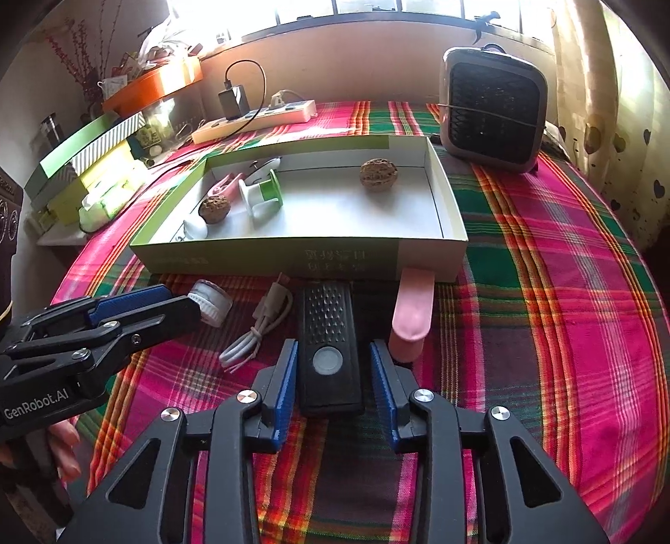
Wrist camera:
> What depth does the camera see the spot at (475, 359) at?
~0.115 m
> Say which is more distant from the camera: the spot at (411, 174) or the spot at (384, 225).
The spot at (411, 174)
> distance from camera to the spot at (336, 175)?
~0.238 m
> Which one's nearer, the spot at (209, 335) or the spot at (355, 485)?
The spot at (355, 485)
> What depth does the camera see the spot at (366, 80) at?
~0.462 m
